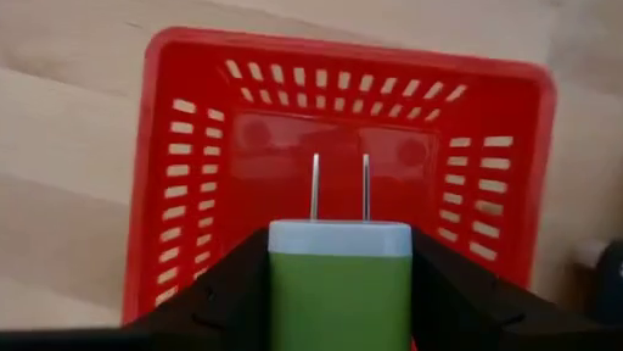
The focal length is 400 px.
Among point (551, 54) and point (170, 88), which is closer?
point (170, 88)

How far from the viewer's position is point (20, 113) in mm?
171

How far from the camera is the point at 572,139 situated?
0.530 ft

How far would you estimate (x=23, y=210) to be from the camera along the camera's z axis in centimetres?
17.3

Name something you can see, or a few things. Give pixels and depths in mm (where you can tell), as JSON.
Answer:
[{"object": "prongs", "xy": [314, 187]}, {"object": "green charger", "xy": [338, 308], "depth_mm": 83}, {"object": "red bin", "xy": [195, 144], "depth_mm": 143}]

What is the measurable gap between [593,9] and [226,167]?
0.160 meters

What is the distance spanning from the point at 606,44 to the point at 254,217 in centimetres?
15.8

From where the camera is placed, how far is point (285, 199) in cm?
16.6

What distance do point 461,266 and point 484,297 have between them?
1.3 cm

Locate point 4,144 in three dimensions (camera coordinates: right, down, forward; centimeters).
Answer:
(-13.7, -1.4, 17.2)

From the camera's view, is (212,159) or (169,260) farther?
(212,159)

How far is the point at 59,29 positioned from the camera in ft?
0.552

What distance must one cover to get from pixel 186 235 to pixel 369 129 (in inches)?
3.26

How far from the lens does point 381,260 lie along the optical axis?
8.3 cm

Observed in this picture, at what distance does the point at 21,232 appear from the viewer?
173mm

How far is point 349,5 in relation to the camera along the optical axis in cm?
16.3

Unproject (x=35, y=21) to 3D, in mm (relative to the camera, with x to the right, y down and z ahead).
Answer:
(-120, -67, 168)
